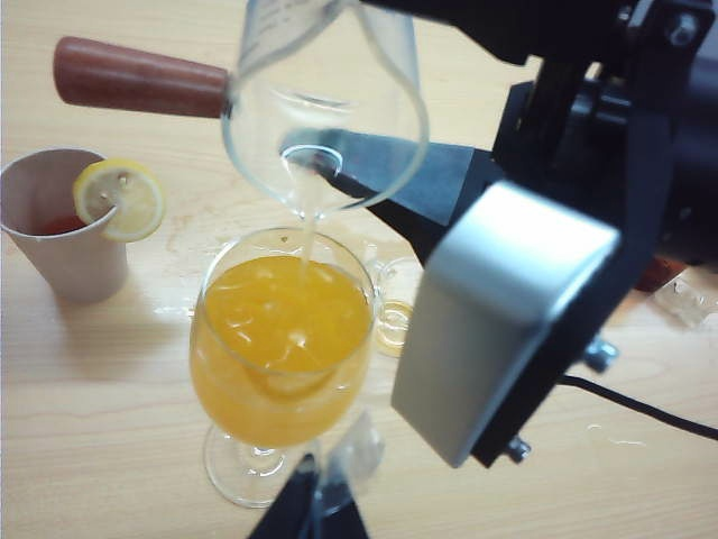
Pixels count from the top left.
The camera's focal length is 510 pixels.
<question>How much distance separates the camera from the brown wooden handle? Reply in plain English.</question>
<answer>Roughly 14.2 centimeters from the viewpoint.</answer>
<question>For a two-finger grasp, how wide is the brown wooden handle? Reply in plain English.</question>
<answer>My estimate is 1.6 centimeters.</answer>
